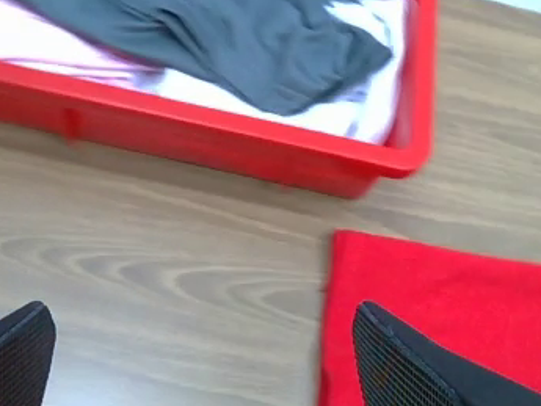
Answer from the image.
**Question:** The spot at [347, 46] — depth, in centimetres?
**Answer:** 41.6 centimetres

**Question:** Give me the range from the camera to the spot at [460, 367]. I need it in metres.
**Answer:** 0.102 metres

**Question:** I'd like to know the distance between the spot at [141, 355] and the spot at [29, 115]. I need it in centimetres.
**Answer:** 17.1 centimetres

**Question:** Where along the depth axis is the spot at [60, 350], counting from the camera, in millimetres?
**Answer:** 352 millimetres

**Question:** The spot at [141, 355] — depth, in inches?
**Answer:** 14.2 inches

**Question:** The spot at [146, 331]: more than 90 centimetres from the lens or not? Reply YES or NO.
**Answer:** NO

